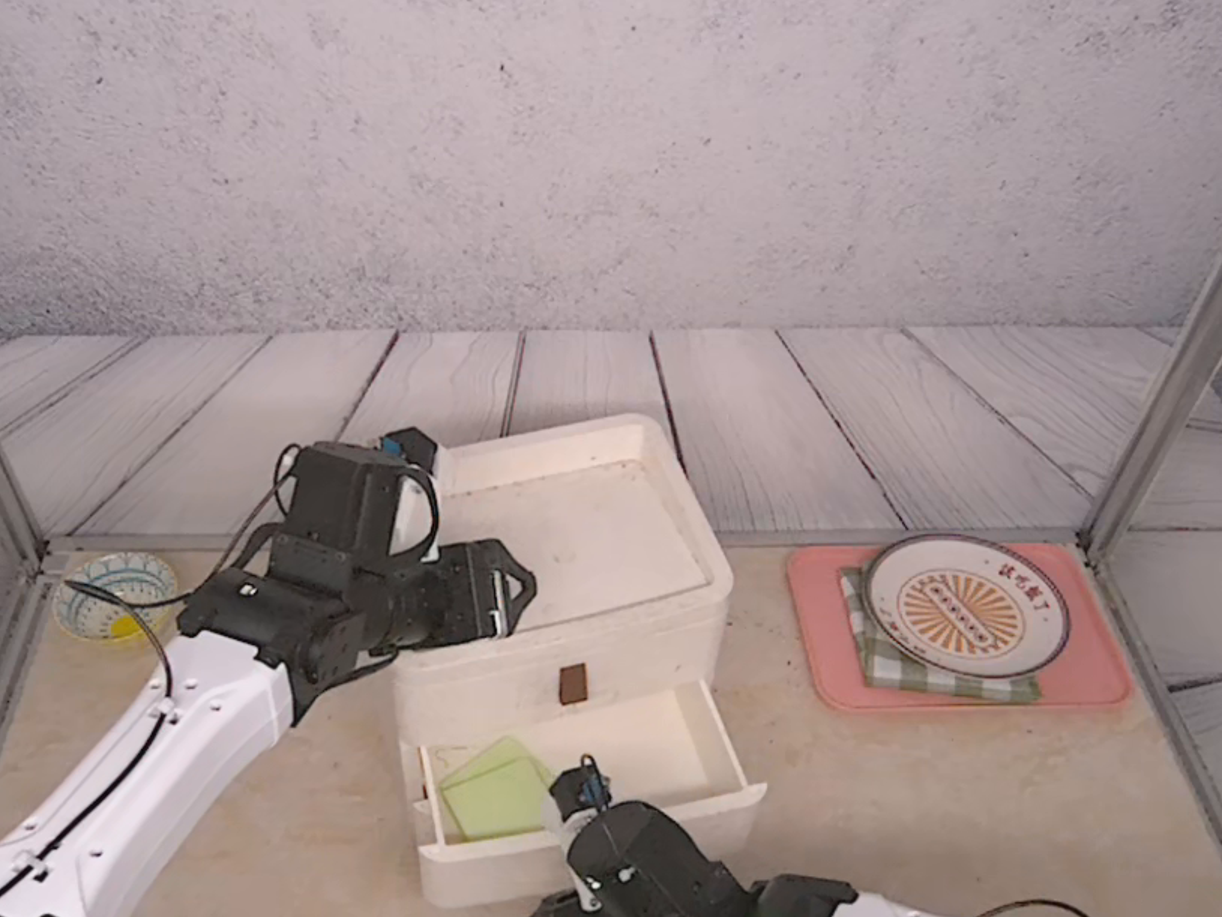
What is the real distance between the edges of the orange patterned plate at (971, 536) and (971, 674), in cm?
16.6
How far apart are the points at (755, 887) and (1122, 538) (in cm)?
81.6
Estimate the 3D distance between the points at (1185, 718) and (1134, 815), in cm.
18.9
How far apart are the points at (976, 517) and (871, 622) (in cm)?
24.6
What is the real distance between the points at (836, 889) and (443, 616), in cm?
29.6
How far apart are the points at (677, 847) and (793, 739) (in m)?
0.47
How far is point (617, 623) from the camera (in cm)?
84.3
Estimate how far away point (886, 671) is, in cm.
110.0
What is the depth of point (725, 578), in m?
0.87
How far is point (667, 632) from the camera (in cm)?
85.3
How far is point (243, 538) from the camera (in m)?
0.65
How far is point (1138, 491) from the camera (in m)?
1.19
